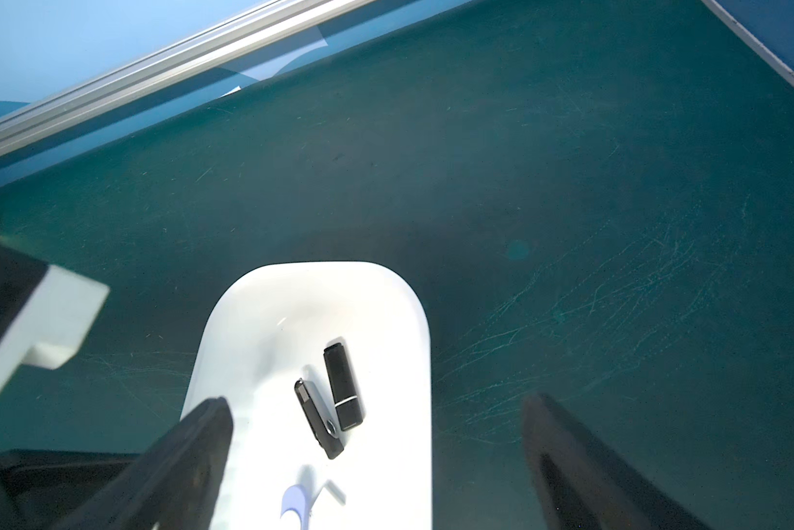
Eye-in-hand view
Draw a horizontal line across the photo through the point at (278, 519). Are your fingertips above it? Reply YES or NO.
YES.
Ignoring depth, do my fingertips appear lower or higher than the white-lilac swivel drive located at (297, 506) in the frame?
Higher.
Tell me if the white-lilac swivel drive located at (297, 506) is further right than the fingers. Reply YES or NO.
NO.
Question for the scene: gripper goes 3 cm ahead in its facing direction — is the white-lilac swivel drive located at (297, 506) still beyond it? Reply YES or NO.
YES.
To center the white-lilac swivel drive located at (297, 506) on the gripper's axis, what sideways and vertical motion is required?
Left by 5.1 cm, then down by 17.3 cm.
